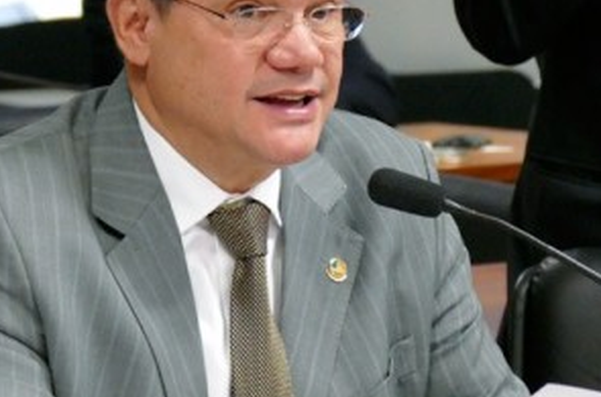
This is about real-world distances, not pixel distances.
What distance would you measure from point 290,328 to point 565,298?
2.17ft

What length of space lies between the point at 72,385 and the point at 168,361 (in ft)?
0.46

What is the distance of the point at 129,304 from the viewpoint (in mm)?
4687

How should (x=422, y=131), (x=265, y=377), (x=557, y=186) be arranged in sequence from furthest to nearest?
(x=422, y=131)
(x=557, y=186)
(x=265, y=377)

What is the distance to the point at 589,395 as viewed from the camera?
13.1 ft

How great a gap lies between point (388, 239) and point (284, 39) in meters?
0.40

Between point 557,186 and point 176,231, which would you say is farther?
point 557,186

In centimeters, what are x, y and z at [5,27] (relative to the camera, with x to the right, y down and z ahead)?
(-101, -59, 1666)

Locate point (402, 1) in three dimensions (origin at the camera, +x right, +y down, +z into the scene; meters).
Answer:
(0.36, -0.70, 17.27)

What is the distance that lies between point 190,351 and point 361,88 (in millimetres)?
5518

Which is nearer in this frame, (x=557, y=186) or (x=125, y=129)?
(x=125, y=129)

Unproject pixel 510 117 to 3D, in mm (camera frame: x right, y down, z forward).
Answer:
(724, -281, 16738)

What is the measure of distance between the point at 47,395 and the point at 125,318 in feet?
0.59

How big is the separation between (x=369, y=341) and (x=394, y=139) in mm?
373

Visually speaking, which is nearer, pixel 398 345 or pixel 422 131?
pixel 398 345

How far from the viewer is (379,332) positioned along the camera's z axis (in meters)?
5.00

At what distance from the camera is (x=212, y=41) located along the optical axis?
15.8 ft

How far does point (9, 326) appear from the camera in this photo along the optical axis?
4.53m

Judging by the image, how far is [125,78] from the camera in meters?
5.04

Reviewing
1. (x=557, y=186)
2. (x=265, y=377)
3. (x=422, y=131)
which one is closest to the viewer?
(x=265, y=377)

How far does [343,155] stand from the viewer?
17.0ft

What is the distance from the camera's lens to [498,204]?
8.55 metres

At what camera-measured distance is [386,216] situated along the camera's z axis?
5137mm
